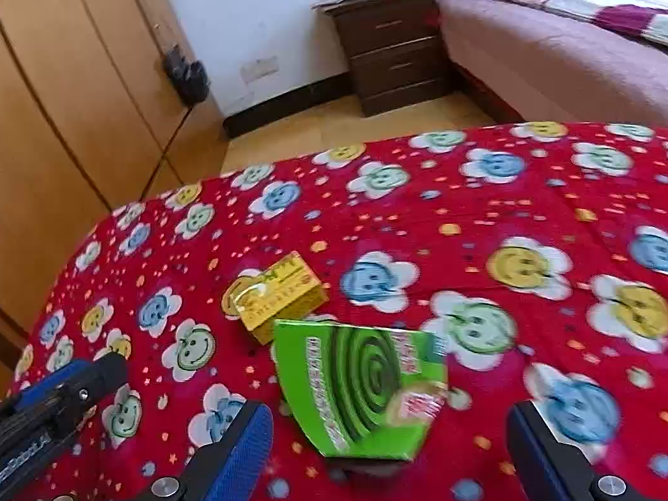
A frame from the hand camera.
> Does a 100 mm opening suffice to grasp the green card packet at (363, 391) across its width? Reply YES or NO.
YES
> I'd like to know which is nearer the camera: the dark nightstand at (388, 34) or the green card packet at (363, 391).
the green card packet
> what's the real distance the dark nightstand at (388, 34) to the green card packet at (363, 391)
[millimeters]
1585 mm
